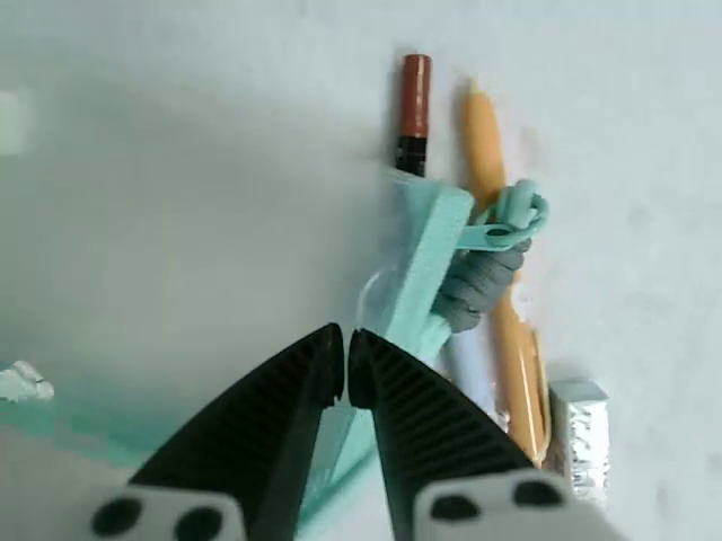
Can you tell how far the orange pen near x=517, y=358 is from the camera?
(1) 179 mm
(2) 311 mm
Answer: (1) 179 mm
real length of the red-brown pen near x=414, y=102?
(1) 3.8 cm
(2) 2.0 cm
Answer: (1) 3.8 cm
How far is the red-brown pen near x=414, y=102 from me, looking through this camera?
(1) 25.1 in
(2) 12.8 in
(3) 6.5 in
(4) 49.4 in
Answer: (3) 6.5 in
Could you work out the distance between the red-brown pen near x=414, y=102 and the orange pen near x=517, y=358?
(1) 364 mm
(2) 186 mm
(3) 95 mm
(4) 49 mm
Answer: (3) 95 mm
